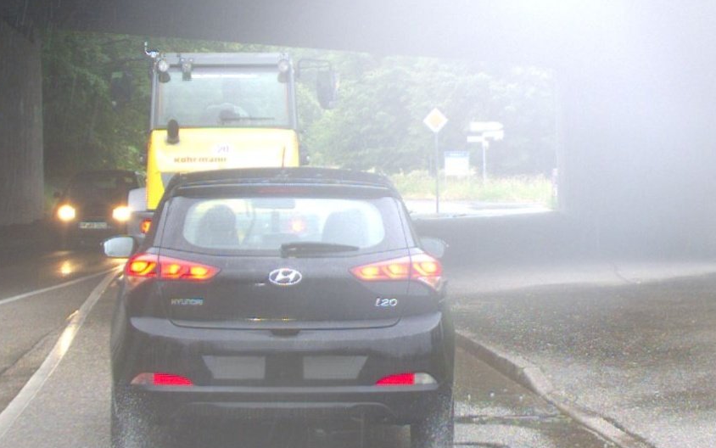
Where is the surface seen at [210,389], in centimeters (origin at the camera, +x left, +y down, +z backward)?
(70, 78, -1379)

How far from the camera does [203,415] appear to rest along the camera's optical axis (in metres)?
13.8

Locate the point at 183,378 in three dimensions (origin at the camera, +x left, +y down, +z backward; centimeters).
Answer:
(83, 72, -1379)

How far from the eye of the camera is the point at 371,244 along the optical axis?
13.9 meters

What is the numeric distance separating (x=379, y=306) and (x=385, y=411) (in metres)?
0.49

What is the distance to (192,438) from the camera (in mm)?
13752

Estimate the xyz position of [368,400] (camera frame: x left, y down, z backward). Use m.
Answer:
(-0.05, 0.83, -13.76)

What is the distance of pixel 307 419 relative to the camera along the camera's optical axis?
542 inches

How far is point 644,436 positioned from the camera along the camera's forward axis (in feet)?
51.3

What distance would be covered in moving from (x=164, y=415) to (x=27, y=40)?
56.6 metres

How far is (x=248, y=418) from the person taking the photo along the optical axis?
1371cm

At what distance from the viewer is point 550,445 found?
50.0 ft

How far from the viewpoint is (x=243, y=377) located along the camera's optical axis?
1374 centimetres

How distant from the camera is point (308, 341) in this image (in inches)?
543
